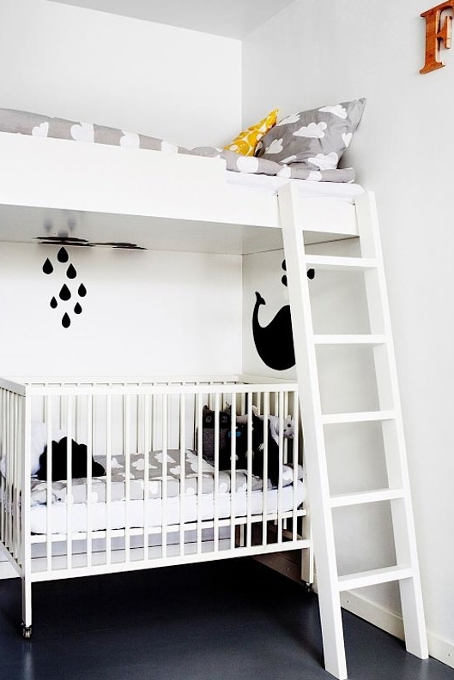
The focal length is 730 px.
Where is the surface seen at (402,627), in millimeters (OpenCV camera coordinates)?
(623, 1024, 2610)

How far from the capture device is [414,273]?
2563 mm

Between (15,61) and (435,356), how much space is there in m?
2.21

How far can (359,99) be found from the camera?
9.21 ft

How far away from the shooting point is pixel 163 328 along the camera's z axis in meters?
3.57

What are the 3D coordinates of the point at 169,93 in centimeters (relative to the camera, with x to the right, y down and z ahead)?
(-28, -120, 356)

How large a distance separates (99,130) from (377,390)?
1376mm

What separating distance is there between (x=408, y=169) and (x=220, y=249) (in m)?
1.10

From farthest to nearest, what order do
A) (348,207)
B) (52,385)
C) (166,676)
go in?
(52,385) → (348,207) → (166,676)

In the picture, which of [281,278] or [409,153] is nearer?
[409,153]

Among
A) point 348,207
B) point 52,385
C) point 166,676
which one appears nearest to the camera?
point 166,676

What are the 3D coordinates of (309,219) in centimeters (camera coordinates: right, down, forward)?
(30, -44, 265)

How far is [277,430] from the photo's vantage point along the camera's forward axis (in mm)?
3005

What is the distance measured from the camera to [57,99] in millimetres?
3325

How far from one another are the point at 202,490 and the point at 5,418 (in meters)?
0.84

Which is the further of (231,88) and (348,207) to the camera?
(231,88)

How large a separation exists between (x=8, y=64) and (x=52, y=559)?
85.4 inches

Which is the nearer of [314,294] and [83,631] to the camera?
[83,631]

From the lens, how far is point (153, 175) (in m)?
2.40

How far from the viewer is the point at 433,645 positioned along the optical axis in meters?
2.46

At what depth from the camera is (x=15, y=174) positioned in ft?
7.28

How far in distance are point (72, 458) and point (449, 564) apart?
1.45 meters

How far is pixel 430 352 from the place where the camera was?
2499 millimetres
